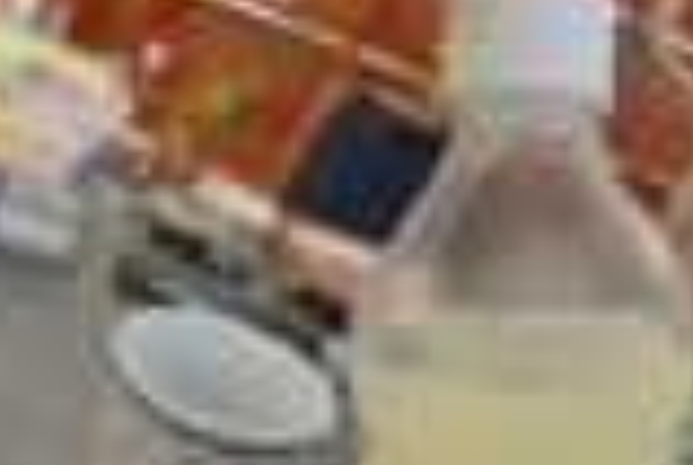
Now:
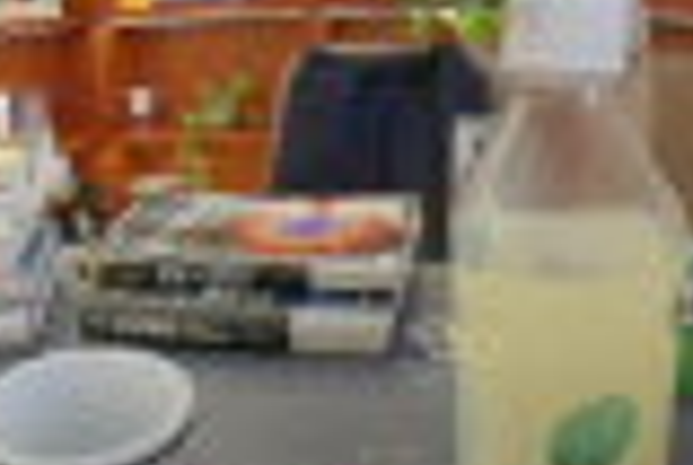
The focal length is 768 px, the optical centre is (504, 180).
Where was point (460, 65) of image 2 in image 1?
hidden
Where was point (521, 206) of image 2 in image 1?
moved
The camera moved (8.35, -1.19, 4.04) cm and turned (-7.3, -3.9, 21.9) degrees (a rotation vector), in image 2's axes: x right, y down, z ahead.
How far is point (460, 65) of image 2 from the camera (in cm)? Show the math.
In image 1: hidden, so can't triangulate
Depth by eye ≈ 105.4 cm
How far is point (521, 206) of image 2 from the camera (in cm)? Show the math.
In image 1: it moved, so can't triangulate
Depth by eye ≈ 16.0 cm
